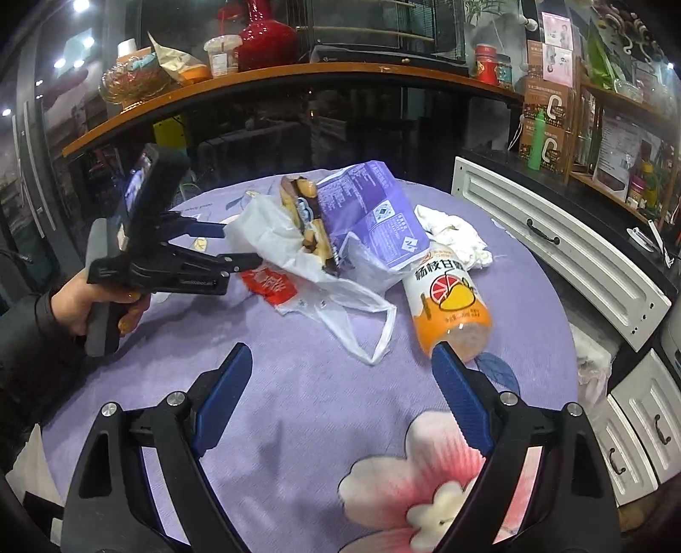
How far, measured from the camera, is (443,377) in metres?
0.098

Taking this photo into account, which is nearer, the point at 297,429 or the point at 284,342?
the point at 297,429

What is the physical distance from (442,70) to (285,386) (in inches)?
38.36

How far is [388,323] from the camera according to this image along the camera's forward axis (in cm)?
22.3

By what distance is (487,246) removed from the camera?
1.063 ft

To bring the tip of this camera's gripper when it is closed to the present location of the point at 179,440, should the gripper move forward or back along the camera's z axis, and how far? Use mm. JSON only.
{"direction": "back", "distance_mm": 78}

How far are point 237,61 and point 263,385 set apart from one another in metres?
0.701

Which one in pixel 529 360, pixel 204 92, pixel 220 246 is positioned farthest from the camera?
pixel 204 92

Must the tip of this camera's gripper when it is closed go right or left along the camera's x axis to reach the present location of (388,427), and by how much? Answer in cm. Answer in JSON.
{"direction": "right", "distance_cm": 3.2}

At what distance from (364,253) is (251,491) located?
0.208m

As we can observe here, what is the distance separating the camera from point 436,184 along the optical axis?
1.367 metres

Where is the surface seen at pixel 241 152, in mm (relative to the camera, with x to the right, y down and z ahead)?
(-608, -748, 1390)

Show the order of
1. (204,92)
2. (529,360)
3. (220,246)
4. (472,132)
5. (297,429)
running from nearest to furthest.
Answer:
(297,429)
(529,360)
(220,246)
(204,92)
(472,132)

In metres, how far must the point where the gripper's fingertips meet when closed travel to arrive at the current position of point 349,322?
0.113

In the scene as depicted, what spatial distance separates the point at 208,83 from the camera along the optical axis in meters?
0.426

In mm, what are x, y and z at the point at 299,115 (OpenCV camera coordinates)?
(-351, -1340, 1886)

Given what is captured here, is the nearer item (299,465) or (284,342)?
(299,465)

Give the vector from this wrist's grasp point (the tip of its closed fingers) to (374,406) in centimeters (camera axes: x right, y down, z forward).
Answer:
(2.3, 6.1, 4.6)

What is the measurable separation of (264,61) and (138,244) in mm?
795

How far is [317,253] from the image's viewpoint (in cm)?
23.5

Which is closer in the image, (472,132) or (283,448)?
(283,448)

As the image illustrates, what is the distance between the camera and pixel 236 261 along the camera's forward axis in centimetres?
22.7

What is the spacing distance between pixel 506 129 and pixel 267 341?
48.39 inches

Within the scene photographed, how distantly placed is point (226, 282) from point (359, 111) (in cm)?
201.6

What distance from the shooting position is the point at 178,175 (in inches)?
5.80

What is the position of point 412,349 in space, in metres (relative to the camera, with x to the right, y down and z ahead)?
(0.061, 0.064, 0.213)

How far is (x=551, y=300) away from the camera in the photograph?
0.237m
